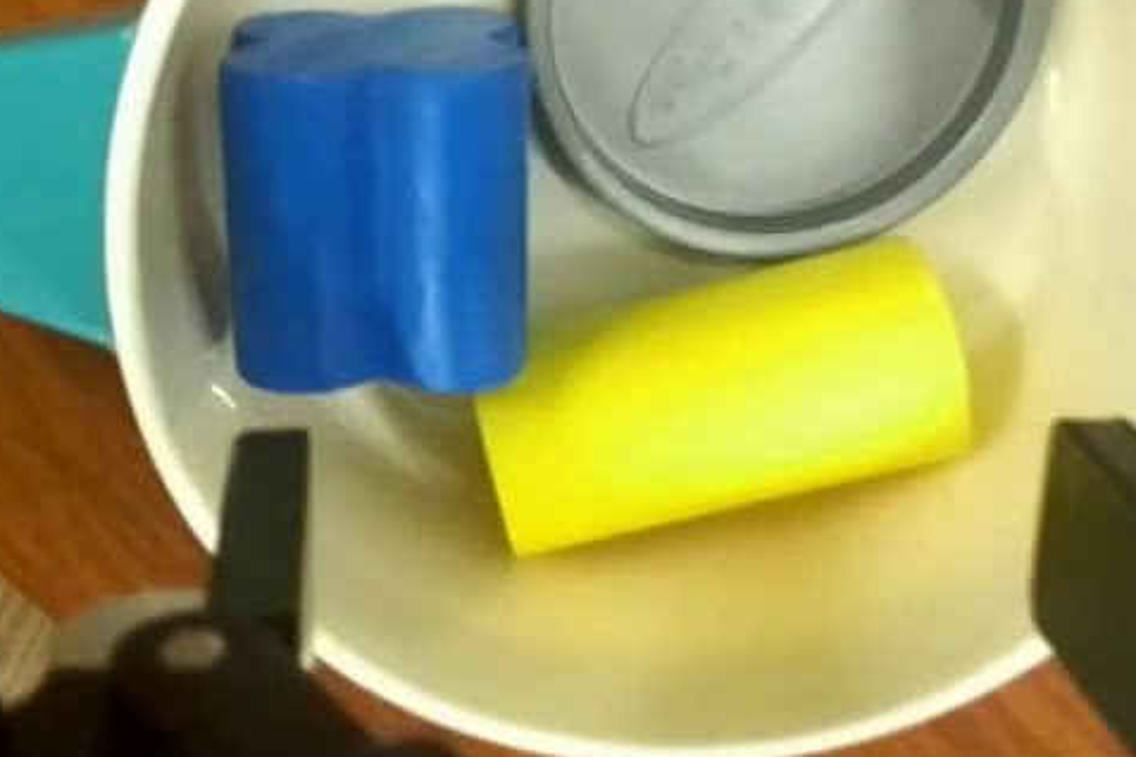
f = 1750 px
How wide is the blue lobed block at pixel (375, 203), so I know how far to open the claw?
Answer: 1.4 in
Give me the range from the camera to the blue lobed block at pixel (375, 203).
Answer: 7.9 in
